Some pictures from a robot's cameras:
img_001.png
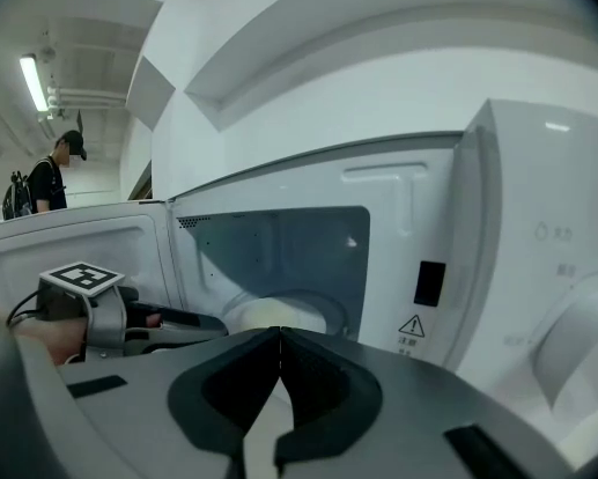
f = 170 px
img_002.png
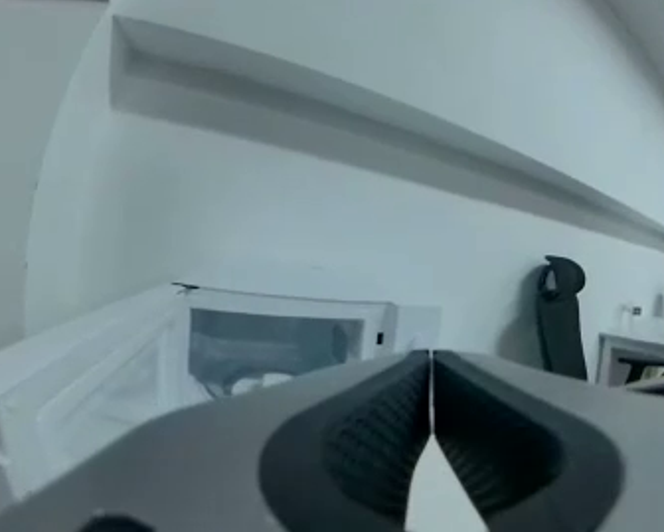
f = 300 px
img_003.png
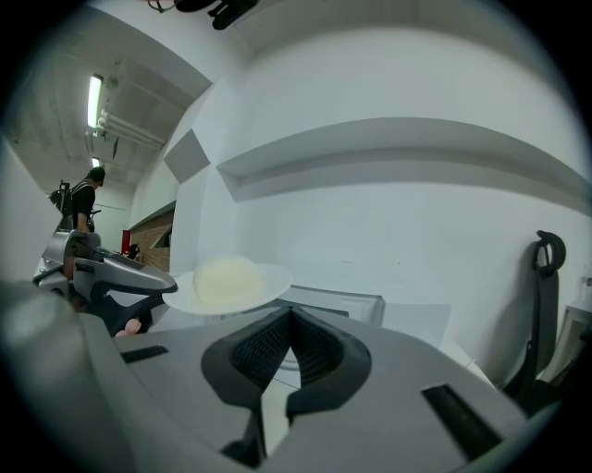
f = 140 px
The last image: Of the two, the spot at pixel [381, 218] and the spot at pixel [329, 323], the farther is the spot at pixel [381, 218].
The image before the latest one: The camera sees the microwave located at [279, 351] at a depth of 718 millimetres.
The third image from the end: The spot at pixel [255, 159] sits 510 millimetres from the camera.
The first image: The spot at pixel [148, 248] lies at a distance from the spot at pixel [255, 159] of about 413 millimetres.
